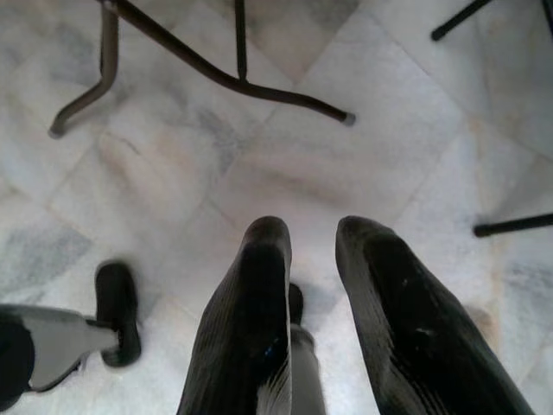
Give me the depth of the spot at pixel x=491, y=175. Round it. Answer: 67 cm
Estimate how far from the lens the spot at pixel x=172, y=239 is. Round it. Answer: 69 cm
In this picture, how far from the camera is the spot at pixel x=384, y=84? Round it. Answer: 72 cm
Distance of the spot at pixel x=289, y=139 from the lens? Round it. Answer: 71 cm
